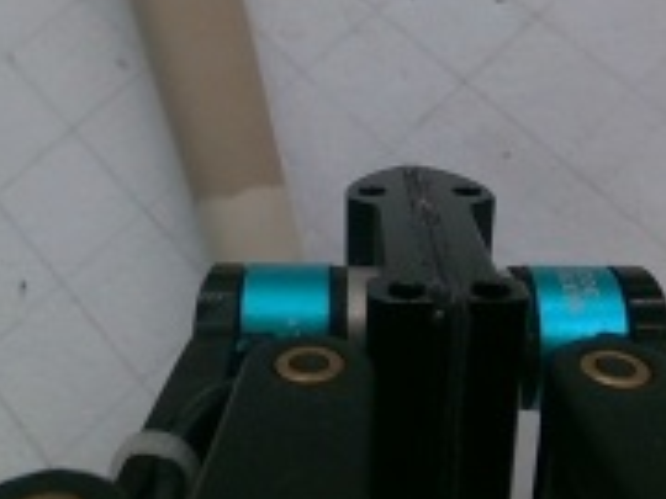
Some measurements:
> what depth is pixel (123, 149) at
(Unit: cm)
approximately 15 cm
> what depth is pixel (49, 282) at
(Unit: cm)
approximately 14 cm
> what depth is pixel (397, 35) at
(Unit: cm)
approximately 15 cm
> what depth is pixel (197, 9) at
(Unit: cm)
approximately 15 cm
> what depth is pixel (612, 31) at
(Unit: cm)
approximately 15 cm
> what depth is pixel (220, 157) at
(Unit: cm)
approximately 14 cm
